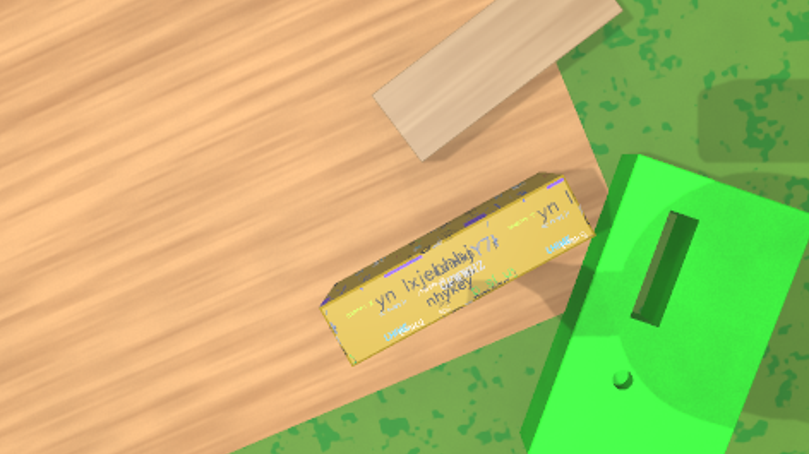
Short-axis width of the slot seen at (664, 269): 11 mm
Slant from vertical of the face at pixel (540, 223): 90 degrees
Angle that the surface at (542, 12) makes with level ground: 0 degrees
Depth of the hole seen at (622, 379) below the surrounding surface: 7 mm
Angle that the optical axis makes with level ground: 85 degrees
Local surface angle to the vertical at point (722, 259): 90 degrees
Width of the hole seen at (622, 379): 7 mm
